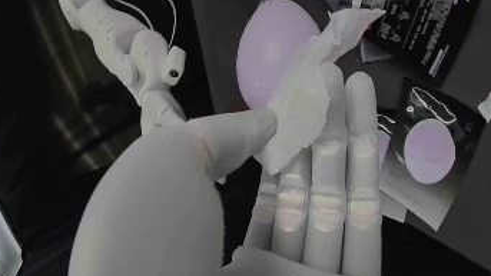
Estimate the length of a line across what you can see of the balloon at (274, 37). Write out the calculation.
Real span ≈ 14.2 cm
Opposite edges: (239, 84), (299, 6)
Span in the image = √((299 − 239)² + (84 − 6)²) = 98 px
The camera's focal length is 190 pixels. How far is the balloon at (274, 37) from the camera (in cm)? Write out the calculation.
Distance from the camera = focal length × real span / span in the image = 190 × 14.2 / 98 = 27.5 cm
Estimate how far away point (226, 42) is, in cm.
57.5
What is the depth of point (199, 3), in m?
0.633
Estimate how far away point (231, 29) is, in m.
0.532
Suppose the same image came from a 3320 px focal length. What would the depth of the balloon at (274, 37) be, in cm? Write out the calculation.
Distance from the camera = focal length × real span / span in the image = 3320 × 14.2 / 98 = 481.1 cm
